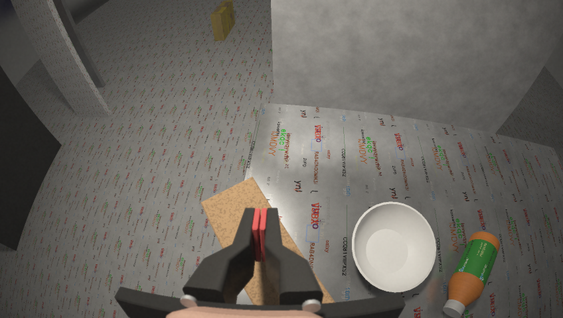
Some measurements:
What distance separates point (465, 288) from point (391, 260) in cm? 11.6
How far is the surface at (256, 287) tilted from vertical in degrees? 90
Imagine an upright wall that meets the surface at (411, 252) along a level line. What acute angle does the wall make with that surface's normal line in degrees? 34
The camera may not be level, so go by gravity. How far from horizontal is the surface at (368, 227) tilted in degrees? 44
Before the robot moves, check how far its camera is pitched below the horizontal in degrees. 56
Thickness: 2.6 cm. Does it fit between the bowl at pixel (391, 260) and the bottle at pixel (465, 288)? yes
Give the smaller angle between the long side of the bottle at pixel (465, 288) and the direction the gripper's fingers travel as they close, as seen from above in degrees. 44
